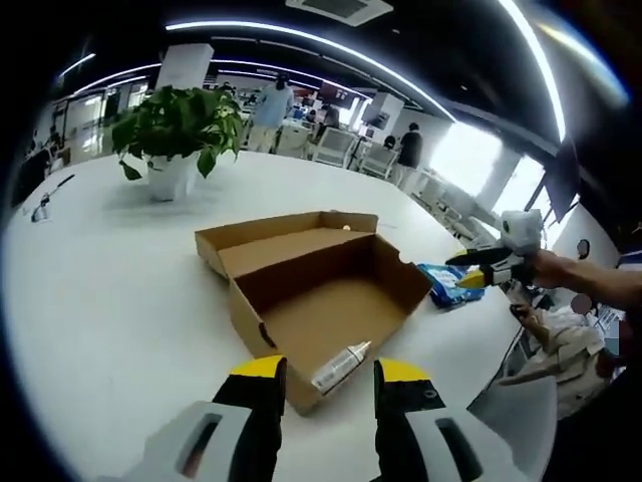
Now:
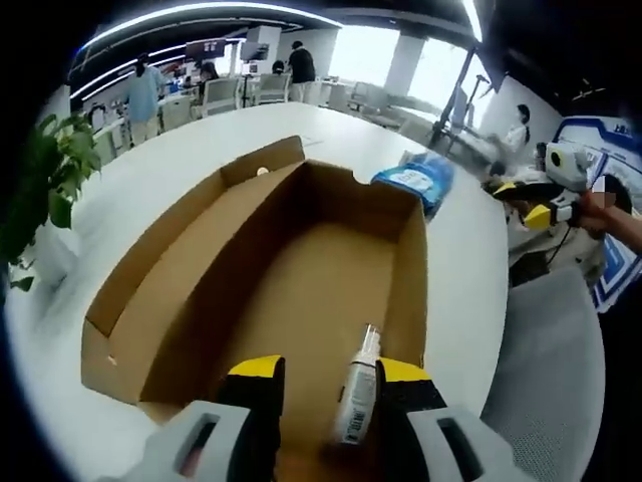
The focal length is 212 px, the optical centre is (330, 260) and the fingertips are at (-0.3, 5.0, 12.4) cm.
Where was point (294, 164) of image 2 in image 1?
[366, 232]
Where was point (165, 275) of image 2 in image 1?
[255, 250]
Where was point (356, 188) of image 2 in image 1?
[396, 263]
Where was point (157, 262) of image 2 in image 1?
[253, 242]
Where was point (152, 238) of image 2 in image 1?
[255, 227]
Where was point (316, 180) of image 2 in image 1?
[376, 249]
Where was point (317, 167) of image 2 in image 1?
[380, 241]
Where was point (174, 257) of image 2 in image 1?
[264, 244]
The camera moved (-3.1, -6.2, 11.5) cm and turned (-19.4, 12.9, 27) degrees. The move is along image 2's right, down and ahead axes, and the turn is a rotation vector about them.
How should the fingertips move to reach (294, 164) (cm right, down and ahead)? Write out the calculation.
In image 1: (366, 232)
Lens distortion: too large to triangulate
Depth ≈ 24.5 cm
Right of the camera ≈ -4.6 cm
Down from the camera ≈ -12.2 cm
Offset = (right, down, depth) − fingertips = (-4.6, -12.2, 24.5) − (-0.3, 5.0, 12.4) = (-4.3, -17.2, 12.1) cm
Is that point where the fingertips would close? no
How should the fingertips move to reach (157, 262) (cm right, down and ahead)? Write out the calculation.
In image 1: (253, 242)
Lens distortion: significant, but it mostly cancels in the depth
Corrected for the turn = (253, 242) rotated by (19.4, -12.9, -27) degrees = (169, 219)
Shift in y = 219 − 262 = -43 px
Pixels from centre = 219 − 260 = -41 px
Depth = (focal length × move down − pixels from centre × move ahead) / shift = (212 × (-6.2) − (-41) × 11.5) / (-43) = (-1314.4 − (-471.5)) / (-43) = -842.9 / (-43) = 19.6 cm
Right of the camera ≈ -21.2 cm
Down from the camera ≈ 0.2 cm
Offset = (right, down, depth) − fingertips = (-21.2, 0.2, 19.6) − (-0.3, 5.0, 12.4) = (-20.9, -4.8, 7.2) cm
Is that point where the fingertips would close? no
